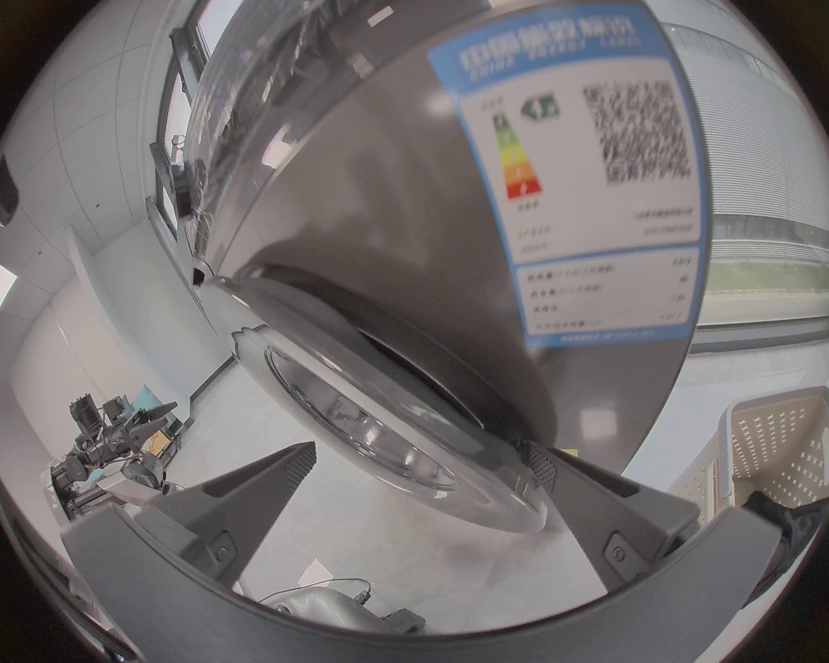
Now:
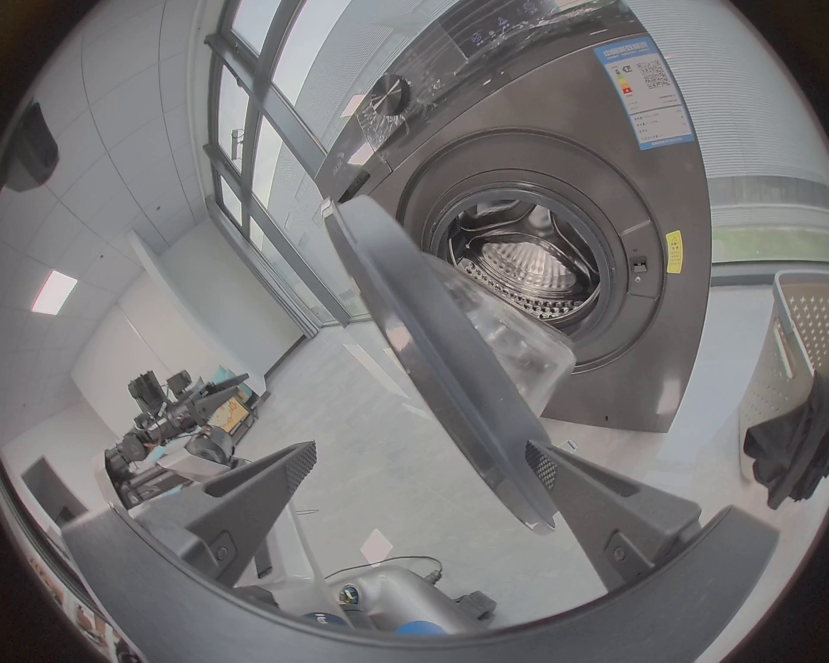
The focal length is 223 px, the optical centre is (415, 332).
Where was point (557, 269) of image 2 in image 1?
hidden
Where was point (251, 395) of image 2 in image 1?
[175, 422]
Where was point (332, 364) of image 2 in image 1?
[255, 397]
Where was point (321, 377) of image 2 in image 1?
[243, 411]
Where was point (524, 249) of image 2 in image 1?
hidden
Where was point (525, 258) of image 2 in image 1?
hidden
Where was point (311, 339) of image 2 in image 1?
[241, 361]
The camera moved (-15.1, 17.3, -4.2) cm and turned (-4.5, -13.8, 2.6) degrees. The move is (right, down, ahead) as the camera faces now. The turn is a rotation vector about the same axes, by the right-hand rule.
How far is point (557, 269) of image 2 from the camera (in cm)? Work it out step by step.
In image 1: hidden, so can't triangulate
Estimated depth ≈ 53.4 cm
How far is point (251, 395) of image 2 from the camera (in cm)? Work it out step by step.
In image 1: (175, 422)
Lens distortion: too large to triangulate
Estimated depth ≈ 235.3 cm
